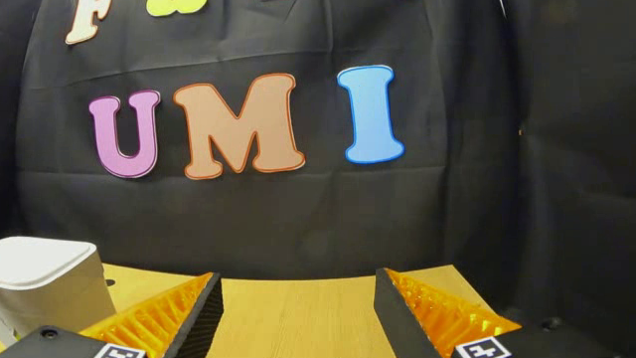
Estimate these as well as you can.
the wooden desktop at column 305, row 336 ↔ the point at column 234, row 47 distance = 849 mm
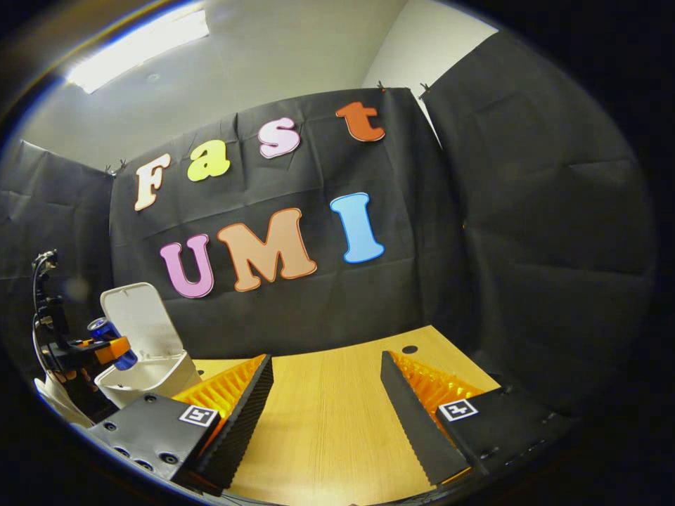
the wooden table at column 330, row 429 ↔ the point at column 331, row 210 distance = 793 mm
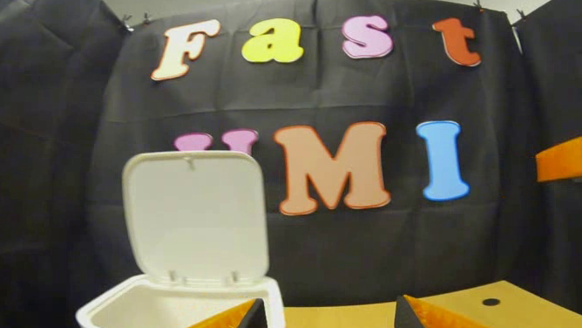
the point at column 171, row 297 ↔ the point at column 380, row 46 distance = 988 mm
